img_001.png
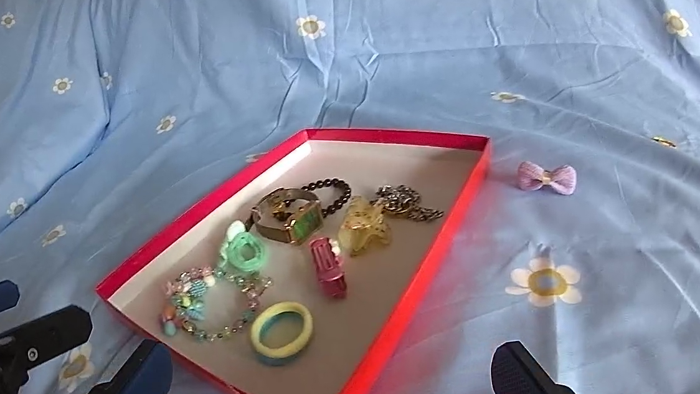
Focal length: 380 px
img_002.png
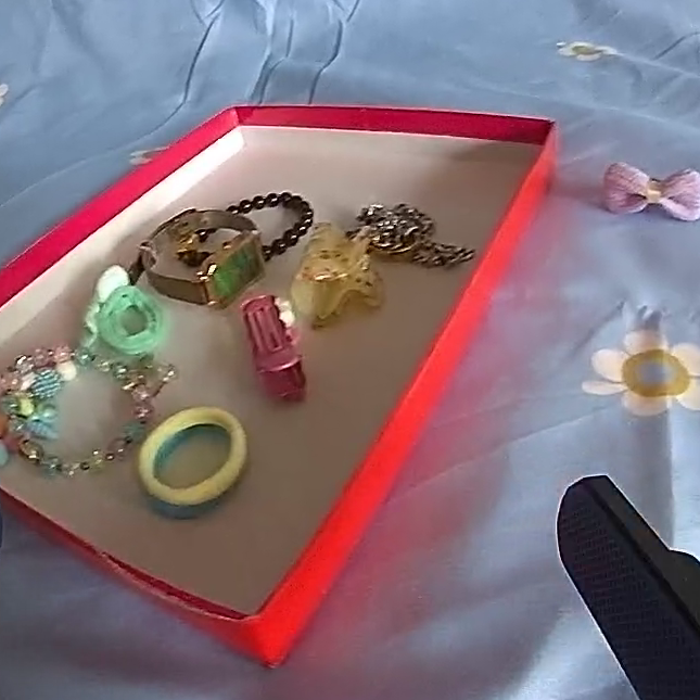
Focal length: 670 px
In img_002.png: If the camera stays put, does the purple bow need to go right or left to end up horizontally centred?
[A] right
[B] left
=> [B] left
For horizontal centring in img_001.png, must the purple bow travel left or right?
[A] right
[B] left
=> [B] left
